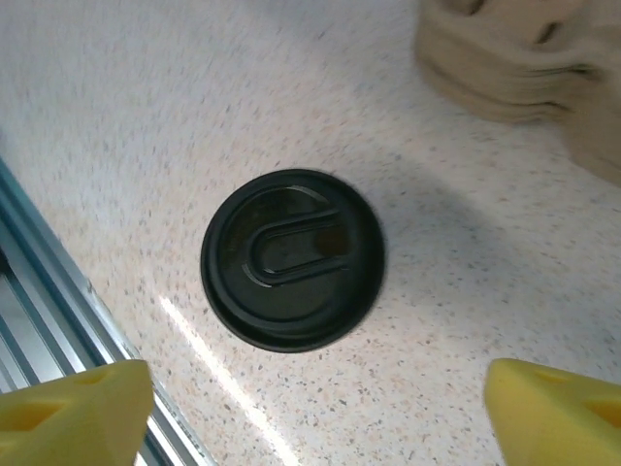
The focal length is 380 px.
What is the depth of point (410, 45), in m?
0.314
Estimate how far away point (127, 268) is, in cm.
31.9
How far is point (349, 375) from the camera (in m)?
0.266
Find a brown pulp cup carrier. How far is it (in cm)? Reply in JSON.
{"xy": [514, 60], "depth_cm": 19.1}
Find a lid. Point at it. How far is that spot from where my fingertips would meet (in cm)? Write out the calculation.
Where the fingertips would meet: at (317, 378), depth ≈ 9.3 cm
Lid: at (292, 254), depth ≈ 16.9 cm
Forward = object depth - fingertip depth = 16.9 - 9.3 = 7.6 cm
Right of the fingertips ≈ -1.0 cm
Down from the fingertips ≈ -2.7 cm
Distance = √(forward² + right² + down²) = √(7.6² + (-1.0)² + (-2.7)²) = 8.1 cm
